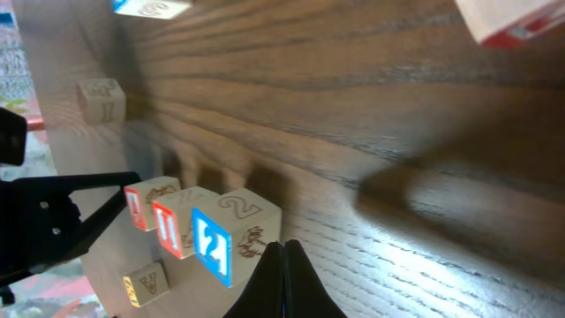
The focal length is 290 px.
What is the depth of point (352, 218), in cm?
10.6
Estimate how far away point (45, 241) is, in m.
0.20
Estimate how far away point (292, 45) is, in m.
0.11
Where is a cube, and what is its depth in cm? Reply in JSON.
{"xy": [173, 206], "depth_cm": 15.7}
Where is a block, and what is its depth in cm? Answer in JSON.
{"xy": [236, 219], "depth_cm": 12.3}
